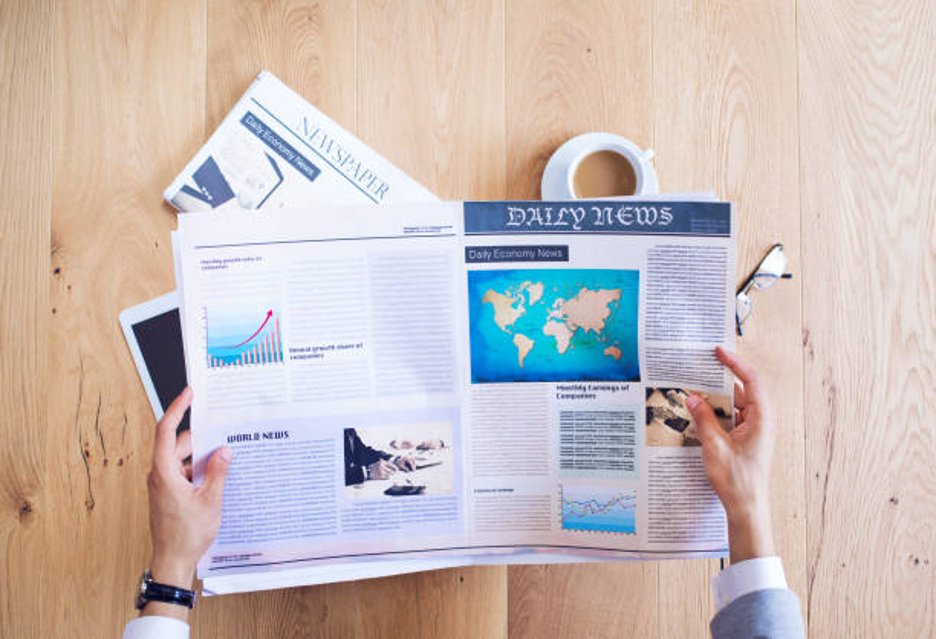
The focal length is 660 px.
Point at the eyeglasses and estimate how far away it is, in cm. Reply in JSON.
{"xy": [760, 283], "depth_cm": 84.2}
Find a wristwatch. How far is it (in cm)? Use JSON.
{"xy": [162, 593], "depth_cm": 68.4}
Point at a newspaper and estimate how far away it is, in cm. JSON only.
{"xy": [458, 382], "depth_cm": 75.7}
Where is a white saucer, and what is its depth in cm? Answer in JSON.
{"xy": [574, 150], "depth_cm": 79.8}
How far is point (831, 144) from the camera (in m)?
0.863
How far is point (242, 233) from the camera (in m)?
0.728
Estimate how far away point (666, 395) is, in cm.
75.9
